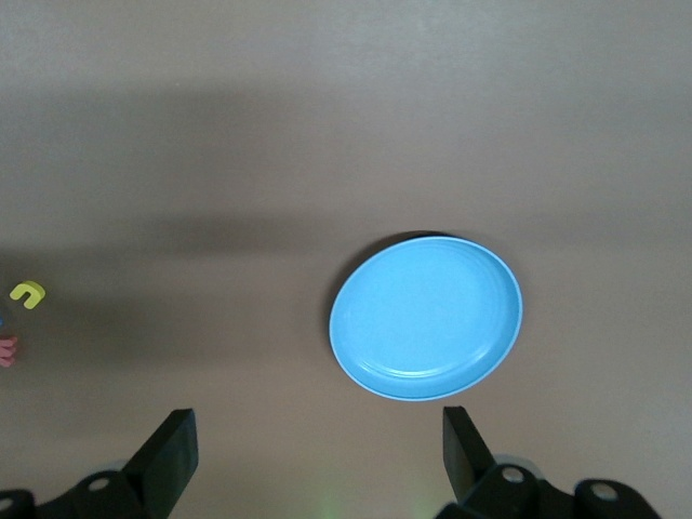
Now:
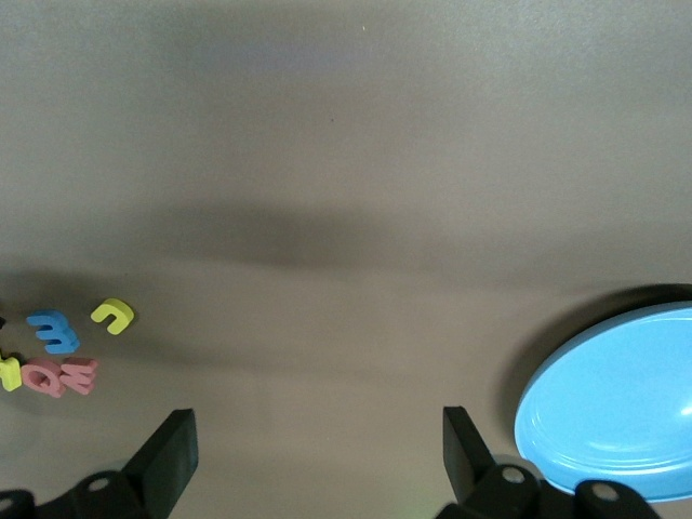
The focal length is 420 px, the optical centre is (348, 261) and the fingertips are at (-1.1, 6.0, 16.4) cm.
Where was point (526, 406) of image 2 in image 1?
[334, 328]
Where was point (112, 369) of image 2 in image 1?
[30, 341]
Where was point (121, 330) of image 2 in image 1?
[35, 304]
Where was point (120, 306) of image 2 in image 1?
[34, 285]
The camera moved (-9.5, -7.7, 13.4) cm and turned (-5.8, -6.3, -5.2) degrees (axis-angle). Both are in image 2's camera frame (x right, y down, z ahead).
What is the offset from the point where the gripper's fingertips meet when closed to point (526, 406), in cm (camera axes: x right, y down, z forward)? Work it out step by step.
Same point in image 1: (334, 328)
Lens distortion: small
Without the rotation = (334, 328) rotated by (5.8, 6.3, 5.2) degrees = (376, 286)
Parallax in x = 376 - 526 = -150 px
Pixels from centre = 376 - 348 = 28 px
Depth = (focal length × move right - pixels from centre × move ahead) / parallax = (420 × (-9.5) - 28 × 13.4) / (-150) = (-3990 - 375.2) / (-150) = -4365.2 / (-150) = 29.1 cm
Right of the camera = (x - centre x) × depth / focal length = (526 - 348) × 29.1 / 420 = 12.3 cm
Down from the camera = (y - centre y) × depth / focal length = (406 - 261) × 29.1 / 420 = 10.0 cm
From the fingertips = (right, down, depth) - fingertips = (12.3, 10.0, 29.1) - (-1.1, 6.0, 16.4) = (13.4, 4.0, 12.7) cm
Between the fingers? no
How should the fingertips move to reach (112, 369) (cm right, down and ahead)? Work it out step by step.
Same point in image 1: (30, 341)
Lens distortion: small
Without the rotation = (30, 341) rotated by (5.8, 6.3, 5.2) degrees = (97, 269)
Parallax in y = 269 - 369 = -100 px
Pixels from centre = 269 - 261 = 8 px
Depth = (focal length × move down - pixels from centre × move ahead) / parallax = (420 × (-7.7) - 8 × 13.4) / (-100) = (-3234 - 107.2) / (-100) = -3341.2 / (-100) = 33.4 cm
Right of the camera ≈ -18.9 cm
Down from the camera ≈ 8.7 cm
From the fingertips = (right, down, depth) - fingertips = (-18.9, 8.7, 33.4) - (-1.1, 6.0, 16.4) = (-17.8, 2.7, 17.0) cm
Between the fingers? no
